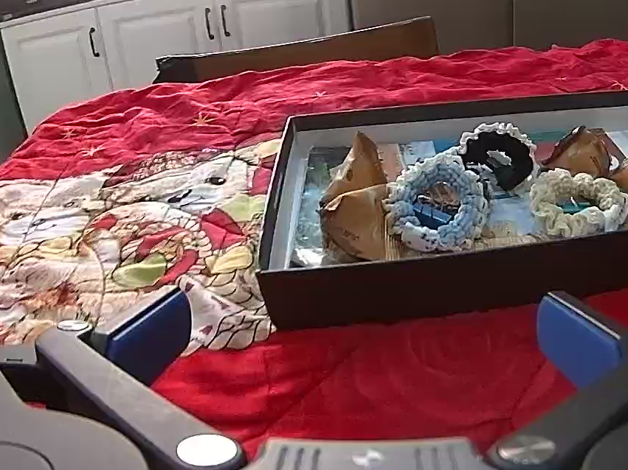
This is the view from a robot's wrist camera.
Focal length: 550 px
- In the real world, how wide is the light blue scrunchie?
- Roughly 6.1 centimeters
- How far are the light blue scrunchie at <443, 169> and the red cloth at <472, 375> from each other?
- Roughly 14.0 centimeters
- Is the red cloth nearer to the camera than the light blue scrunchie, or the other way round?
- The red cloth
